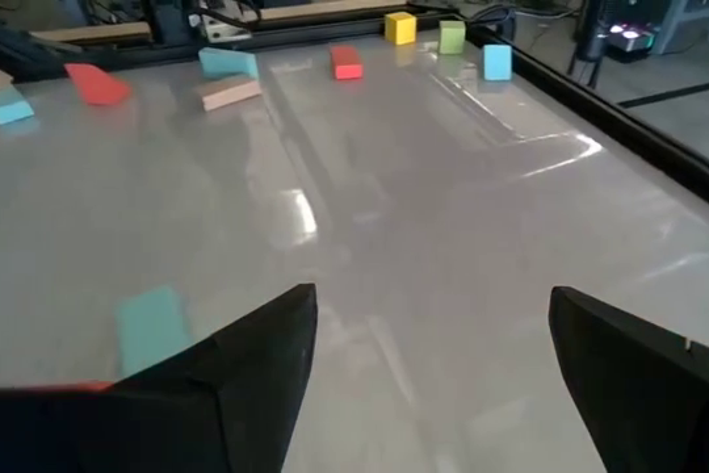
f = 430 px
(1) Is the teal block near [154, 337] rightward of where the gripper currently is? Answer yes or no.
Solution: no
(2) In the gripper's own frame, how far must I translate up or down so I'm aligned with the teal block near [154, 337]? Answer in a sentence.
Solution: The TCP, moving up or down in the tool frame to center on the teal block near [154, 337], needs to go 7.1 centimeters down.
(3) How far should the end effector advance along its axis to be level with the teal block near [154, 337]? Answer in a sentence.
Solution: The teal block near [154, 337] lies ahead of the gripper tips, along the gripper axis, by 9.1 centimeters.
